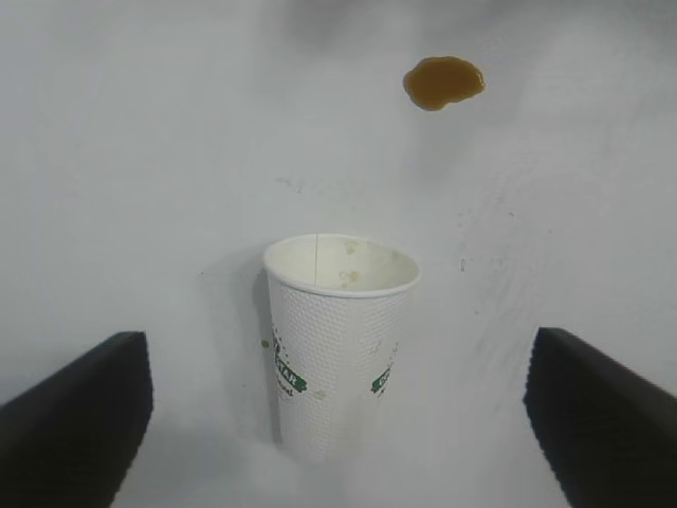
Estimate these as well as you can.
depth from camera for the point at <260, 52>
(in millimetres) 314 millimetres
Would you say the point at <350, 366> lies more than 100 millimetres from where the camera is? yes
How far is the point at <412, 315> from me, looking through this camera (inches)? 13.5 inches
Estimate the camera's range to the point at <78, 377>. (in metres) 0.096 metres
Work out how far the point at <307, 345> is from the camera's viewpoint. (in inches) 10.7 inches
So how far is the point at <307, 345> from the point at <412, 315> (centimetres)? 9.3 centimetres
